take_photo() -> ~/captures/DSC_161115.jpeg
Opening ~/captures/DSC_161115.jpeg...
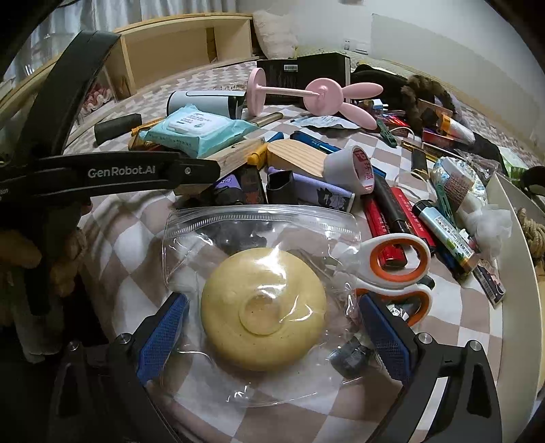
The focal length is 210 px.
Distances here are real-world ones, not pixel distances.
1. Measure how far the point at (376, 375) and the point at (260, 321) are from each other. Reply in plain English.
roughly 7.4 centimetres
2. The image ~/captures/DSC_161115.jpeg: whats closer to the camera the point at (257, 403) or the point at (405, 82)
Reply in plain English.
It looks like the point at (257, 403) is nearer.
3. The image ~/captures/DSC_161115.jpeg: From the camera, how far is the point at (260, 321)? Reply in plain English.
About 8.2 centimetres.
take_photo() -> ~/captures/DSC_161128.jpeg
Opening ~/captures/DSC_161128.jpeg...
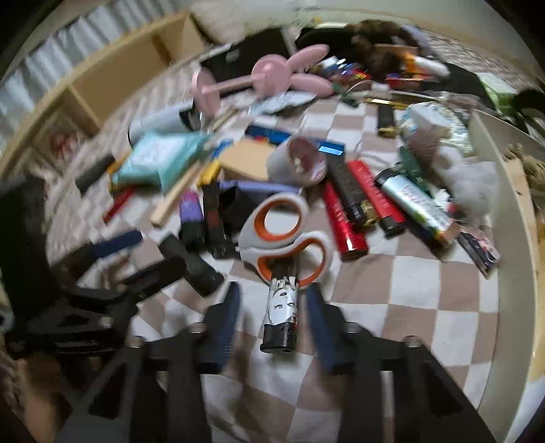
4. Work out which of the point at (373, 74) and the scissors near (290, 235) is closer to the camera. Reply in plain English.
That's the scissors near (290, 235).
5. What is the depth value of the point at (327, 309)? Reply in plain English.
About 9.4 centimetres.
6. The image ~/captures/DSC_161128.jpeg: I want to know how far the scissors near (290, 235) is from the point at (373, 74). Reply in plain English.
I'd say 34.4 centimetres.
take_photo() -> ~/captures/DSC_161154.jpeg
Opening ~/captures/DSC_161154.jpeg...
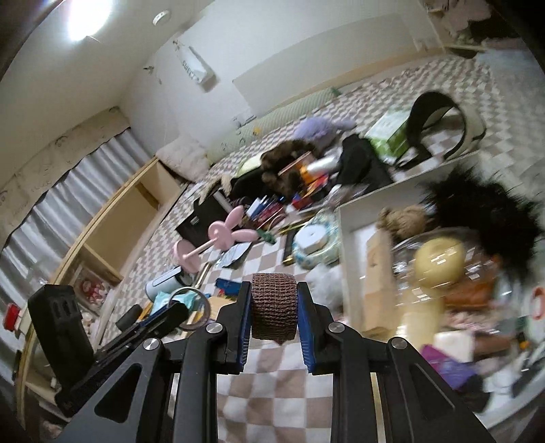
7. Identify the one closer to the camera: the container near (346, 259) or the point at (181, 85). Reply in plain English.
The container near (346, 259) sits closer.
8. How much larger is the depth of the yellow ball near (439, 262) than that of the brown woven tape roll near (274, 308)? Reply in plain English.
Around 4.0 centimetres deeper.
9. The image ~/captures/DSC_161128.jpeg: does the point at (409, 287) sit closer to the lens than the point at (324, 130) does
yes
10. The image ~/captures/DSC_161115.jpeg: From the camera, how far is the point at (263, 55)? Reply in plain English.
Its depth is about 84.1 centimetres.
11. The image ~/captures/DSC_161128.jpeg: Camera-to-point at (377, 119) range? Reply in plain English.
The camera is 20.6 centimetres from the point at (377, 119).
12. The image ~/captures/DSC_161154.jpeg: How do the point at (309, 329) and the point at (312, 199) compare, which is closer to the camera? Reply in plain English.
The point at (309, 329) is nearer.
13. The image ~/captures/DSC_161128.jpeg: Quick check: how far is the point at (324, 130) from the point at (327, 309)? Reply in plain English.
They're about 20.6 centimetres apart.
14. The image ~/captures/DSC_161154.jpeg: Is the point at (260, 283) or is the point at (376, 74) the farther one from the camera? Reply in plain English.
That's the point at (376, 74).
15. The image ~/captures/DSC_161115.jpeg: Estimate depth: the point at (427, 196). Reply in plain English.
I'd say 18.4 centimetres.
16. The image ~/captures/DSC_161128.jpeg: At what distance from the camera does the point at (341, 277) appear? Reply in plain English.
Roughly 13.6 centimetres from the viewpoint.
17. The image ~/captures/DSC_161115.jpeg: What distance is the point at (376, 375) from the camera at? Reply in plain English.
8.6 centimetres.
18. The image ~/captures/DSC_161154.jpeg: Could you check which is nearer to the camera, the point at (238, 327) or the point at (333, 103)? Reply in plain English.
The nearer one is the point at (238, 327).
